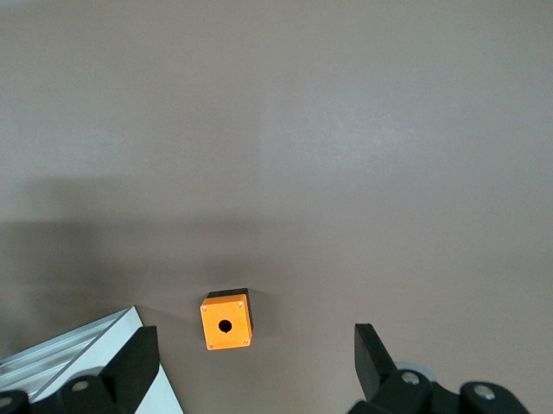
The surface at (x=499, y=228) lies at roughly 575 millimetres from the camera.
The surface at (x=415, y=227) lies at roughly 580 millimetres from the camera.
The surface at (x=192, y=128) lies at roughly 574 millimetres from the camera.
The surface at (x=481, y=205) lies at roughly 572 millimetres from the camera.
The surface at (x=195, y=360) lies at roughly 622 millimetres from the camera.
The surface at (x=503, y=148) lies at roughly 560 millimetres from the camera.
